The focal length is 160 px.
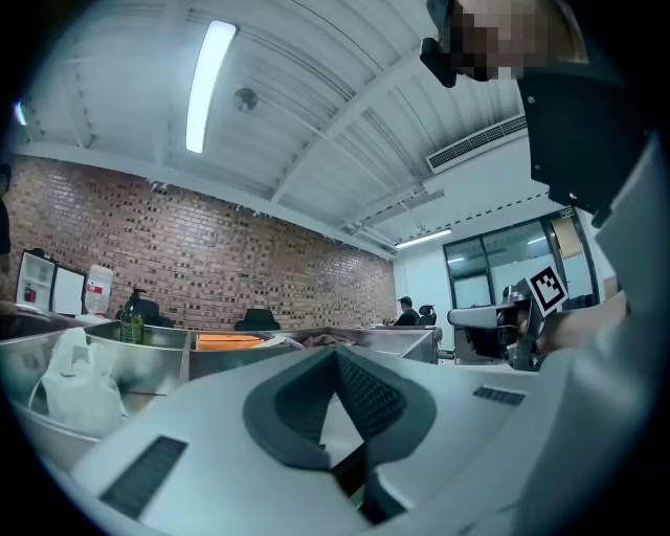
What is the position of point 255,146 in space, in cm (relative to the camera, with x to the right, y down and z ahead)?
(-116.5, -173.5, 179.0)

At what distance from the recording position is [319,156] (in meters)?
2.060

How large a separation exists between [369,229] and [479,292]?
3.511 meters

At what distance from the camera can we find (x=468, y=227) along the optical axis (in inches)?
146.99

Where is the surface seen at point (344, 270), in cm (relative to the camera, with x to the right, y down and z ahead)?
(17.3, 8.8, 350.7)

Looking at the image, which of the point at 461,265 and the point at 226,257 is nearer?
the point at 226,257

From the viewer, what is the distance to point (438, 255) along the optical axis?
4204mm

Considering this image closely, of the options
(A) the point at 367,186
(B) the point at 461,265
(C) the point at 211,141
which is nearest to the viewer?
(C) the point at 211,141

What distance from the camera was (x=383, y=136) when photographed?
171.8cm

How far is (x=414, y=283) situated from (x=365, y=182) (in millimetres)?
3331

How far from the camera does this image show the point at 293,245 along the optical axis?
277.3 centimetres

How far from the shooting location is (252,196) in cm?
241.6

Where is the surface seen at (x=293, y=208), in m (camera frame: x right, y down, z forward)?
(-0.945, -1.259, 3.241)

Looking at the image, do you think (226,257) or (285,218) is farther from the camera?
(285,218)

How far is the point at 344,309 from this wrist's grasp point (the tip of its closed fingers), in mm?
3259

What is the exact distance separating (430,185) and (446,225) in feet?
7.640

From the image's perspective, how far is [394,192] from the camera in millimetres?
2618

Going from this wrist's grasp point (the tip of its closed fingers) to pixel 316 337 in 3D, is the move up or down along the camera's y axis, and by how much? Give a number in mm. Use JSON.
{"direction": "down", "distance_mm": 268}

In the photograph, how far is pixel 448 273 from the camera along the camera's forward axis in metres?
3.999

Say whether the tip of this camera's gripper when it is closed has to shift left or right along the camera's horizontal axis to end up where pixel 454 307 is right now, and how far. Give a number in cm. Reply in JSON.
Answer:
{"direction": "right", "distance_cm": 325.2}

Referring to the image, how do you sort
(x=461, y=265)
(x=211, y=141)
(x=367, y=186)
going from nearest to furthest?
(x=211, y=141) < (x=367, y=186) < (x=461, y=265)

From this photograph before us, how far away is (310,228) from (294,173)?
45.68 inches

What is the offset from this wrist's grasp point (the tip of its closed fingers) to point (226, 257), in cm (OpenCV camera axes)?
(-155.8, -19.0, 183.7)

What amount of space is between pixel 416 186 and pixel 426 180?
0.275 meters

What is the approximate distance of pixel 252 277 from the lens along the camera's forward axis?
2.131 metres

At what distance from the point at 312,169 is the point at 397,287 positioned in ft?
13.403
